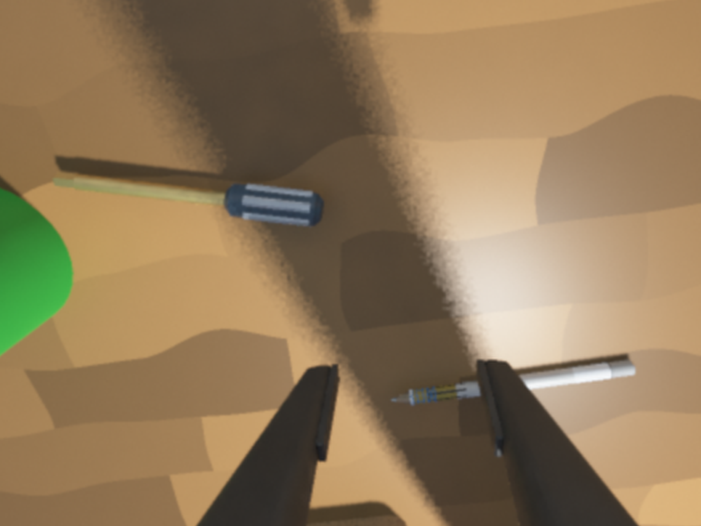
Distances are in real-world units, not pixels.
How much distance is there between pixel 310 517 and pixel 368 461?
68 mm

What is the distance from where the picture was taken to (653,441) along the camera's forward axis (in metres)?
0.290

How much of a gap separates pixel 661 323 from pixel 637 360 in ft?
0.092

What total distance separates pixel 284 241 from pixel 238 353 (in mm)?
81

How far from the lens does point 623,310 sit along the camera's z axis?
0.251 meters

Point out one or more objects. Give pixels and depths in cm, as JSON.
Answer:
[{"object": "screwdriver", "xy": [233, 199], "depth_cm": 22.7}, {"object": "pen", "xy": [531, 379], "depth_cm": 26.9}]

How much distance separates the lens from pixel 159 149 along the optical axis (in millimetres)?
237

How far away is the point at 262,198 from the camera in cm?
22.6

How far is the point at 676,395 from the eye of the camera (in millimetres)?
273

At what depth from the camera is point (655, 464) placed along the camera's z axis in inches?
11.76

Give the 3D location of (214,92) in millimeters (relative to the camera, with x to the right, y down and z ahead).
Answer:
(-65, -83, 222)

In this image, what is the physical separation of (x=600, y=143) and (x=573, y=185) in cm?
2.5

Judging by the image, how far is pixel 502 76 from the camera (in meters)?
0.204

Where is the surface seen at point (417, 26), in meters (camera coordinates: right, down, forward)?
(0.031, -0.110, 0.199)

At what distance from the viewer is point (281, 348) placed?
28.3 cm
